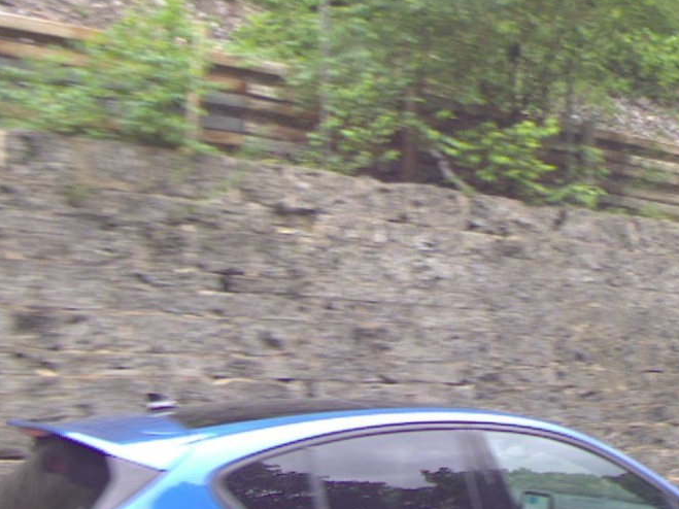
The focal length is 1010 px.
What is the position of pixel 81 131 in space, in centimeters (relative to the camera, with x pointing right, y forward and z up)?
(-191, 778, 86)

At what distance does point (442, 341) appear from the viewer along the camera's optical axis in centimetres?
797

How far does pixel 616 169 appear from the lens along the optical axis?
1087cm

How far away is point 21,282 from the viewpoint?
650 centimetres

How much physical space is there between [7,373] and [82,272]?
0.82 meters

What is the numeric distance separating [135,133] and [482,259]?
9.64 ft

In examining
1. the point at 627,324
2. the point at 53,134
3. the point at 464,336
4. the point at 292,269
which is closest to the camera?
the point at 53,134

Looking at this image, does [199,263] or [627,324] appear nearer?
[199,263]

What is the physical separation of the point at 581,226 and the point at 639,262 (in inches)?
28.3

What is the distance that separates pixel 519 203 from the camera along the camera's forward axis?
29.1 ft

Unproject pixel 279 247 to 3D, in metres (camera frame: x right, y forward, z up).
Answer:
(-0.43, 7.54, 0.04)

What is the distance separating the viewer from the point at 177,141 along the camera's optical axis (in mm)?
8352

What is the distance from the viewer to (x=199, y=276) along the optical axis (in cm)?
713

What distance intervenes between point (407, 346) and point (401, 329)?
0.14 metres

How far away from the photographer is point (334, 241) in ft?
25.6

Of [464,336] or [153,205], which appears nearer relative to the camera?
[153,205]

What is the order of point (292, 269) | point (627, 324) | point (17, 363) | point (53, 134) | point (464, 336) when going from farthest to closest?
point (627, 324)
point (464, 336)
point (292, 269)
point (53, 134)
point (17, 363)

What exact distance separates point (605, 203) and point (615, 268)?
741mm

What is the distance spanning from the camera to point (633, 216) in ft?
31.4

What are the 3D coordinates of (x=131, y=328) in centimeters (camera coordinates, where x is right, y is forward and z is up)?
(-138, 678, -47)

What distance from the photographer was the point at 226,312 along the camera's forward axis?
7100mm

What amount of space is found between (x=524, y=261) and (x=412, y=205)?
3.85ft

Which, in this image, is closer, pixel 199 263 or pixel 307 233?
pixel 199 263
